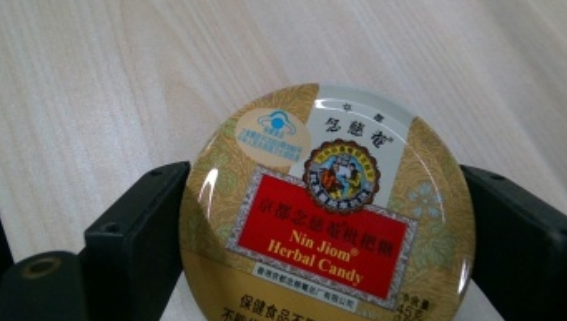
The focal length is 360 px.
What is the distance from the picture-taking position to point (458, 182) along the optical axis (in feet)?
0.241

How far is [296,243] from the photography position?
72 millimetres

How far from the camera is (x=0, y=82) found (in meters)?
0.128

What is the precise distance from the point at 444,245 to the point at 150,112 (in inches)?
3.91

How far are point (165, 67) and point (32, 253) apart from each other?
7.4cm

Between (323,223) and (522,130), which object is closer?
(323,223)

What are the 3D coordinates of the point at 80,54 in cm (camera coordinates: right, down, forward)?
(-7.3, -3.9, 13.0)

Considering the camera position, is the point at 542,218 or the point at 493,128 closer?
the point at 542,218

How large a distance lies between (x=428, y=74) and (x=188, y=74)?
0.084 meters

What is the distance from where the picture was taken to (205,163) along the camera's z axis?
75 millimetres

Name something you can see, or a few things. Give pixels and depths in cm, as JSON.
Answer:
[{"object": "round gold candy tin", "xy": [323, 225], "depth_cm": 7.2}]

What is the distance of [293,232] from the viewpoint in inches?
2.83

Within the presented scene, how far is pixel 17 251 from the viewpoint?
0.376 feet

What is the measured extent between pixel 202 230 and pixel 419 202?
44mm

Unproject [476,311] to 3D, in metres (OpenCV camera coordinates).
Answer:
(0.058, 0.045, 0.108)

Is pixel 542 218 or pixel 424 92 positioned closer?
pixel 542 218

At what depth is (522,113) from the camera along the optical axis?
121mm

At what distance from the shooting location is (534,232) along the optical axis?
0.213ft
